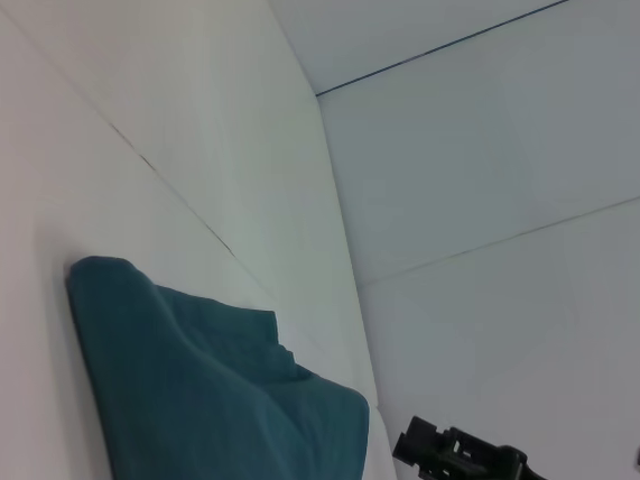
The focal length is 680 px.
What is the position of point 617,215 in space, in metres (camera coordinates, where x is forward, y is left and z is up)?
(0.946, -0.409, 0.033)

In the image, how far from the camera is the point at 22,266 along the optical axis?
0.922 feet

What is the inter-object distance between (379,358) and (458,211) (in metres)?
0.25

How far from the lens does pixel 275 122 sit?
83.0cm

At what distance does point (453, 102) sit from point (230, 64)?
1.669 feet

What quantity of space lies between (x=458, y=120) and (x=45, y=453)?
93.5 cm

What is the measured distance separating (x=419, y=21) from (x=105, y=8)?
751mm

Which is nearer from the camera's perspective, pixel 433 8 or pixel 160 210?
pixel 160 210

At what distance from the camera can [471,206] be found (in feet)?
3.33

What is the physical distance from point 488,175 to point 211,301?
697 millimetres

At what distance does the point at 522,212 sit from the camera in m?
0.99

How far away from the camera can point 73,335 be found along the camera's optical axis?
299mm

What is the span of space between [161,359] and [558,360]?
68.6 centimetres

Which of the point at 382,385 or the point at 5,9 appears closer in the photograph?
the point at 5,9

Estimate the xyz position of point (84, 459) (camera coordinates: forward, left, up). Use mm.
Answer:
(280, 95, -89)

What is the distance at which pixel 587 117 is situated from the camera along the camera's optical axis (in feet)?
3.38

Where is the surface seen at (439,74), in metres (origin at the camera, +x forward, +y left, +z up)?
(1.142, -0.200, 0.277)

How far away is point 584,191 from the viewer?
97.6cm

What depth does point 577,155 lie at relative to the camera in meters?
1.01

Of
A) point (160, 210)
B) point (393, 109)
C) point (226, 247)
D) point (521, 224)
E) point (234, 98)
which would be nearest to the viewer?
point (160, 210)

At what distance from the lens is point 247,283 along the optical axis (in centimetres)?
54.1

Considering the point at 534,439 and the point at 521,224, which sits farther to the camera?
the point at 521,224

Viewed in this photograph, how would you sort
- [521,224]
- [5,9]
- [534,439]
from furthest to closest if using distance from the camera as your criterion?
[521,224] > [534,439] > [5,9]
